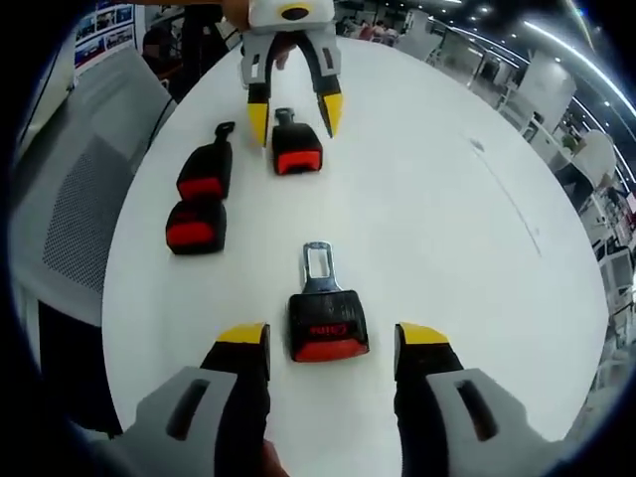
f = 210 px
How far into the scene is the surface at [373, 271], counting from the camera? Measure in metres. Tell me briefly.
Answer: Maybe 0.180 m.
Compute the depth of the surface at [251, 346] in camera coordinates. Measure in metres. Tell me briefly.
Answer: 0.080 m or so.
Please tell me the depth of the surface at [395, 178] as seen from the camera. Measure in metres. Tell me briefly.
Answer: It's roughly 0.251 m from the lens.
How far does the surface at [205, 270] lie from the point of view of this shot? Measure in metres. Tell me briefly.
Answer: Maybe 0.160 m.
